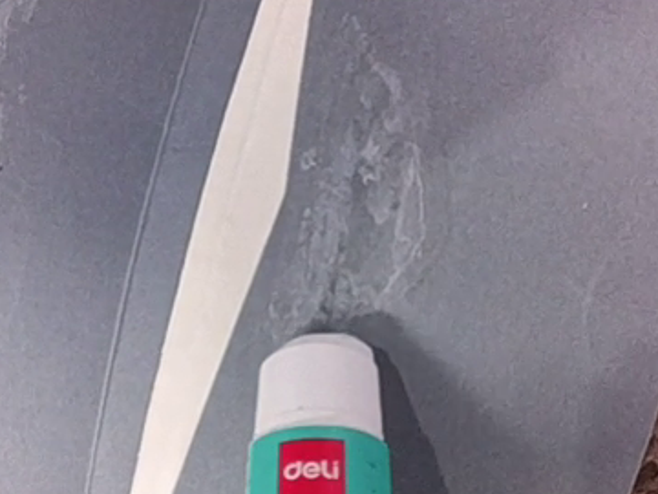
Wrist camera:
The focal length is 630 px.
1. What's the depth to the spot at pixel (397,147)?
118 millimeters
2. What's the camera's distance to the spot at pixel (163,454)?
121 millimeters
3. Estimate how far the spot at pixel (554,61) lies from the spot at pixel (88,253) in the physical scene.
103 millimeters
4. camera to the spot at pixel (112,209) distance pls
125 millimeters
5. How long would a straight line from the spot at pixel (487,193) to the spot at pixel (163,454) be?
83 millimeters
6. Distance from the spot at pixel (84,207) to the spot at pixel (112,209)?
7 millimeters
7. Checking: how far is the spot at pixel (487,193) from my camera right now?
115 millimeters
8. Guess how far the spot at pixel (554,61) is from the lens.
114 millimeters
